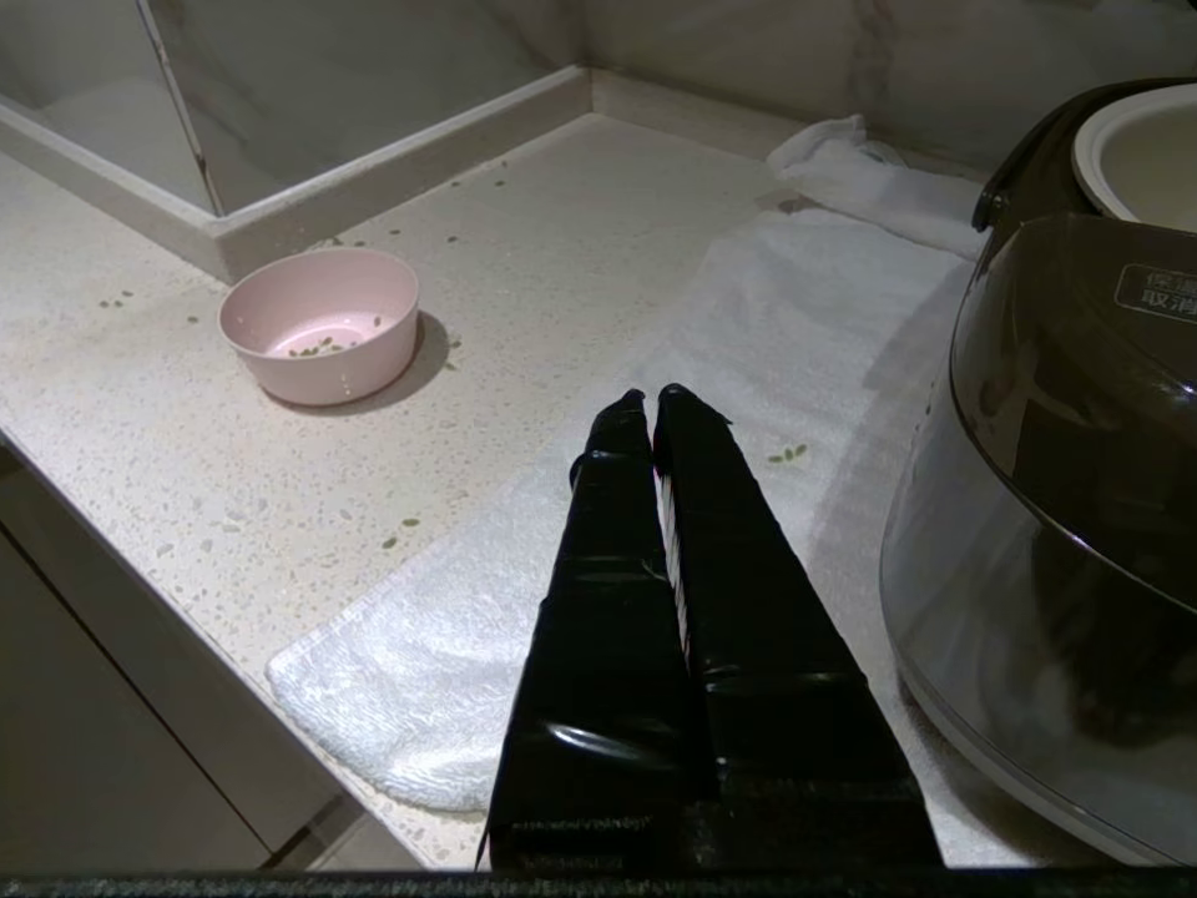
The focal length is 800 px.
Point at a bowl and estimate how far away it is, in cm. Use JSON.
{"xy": [319, 323], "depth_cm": 53.4}
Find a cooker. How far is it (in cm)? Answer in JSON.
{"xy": [1141, 525], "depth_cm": 17.8}
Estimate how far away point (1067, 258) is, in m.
0.198
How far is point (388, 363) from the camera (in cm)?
47.4
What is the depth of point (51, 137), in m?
0.674
